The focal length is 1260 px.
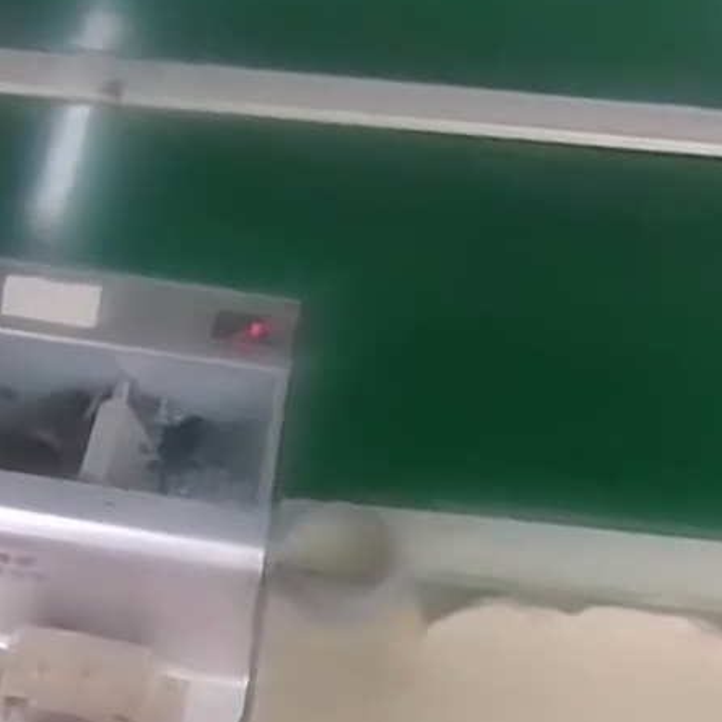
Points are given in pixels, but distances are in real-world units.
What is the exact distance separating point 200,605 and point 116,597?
0.030 metres

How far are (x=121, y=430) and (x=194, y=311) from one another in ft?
0.170

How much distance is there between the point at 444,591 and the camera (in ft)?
1.793

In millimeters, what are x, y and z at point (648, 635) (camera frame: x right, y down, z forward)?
(120, 116, 551)

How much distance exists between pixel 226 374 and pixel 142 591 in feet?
0.277

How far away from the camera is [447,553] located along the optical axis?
0.563m

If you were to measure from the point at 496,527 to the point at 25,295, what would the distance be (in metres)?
0.250

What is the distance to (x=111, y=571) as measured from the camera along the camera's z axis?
42.3 centimetres

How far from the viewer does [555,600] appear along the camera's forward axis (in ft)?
1.819

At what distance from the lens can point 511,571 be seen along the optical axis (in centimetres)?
56.1

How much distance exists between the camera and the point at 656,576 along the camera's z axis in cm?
57.2

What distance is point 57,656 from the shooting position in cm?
39.9

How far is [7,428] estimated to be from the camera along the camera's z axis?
0.469 m

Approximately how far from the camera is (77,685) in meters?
0.397

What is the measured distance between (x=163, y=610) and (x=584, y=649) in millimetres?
198

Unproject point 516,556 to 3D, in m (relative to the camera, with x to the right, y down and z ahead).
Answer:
(0.067, 0.087, 0.569)

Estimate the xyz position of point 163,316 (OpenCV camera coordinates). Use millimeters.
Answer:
(-72, -16, 453)
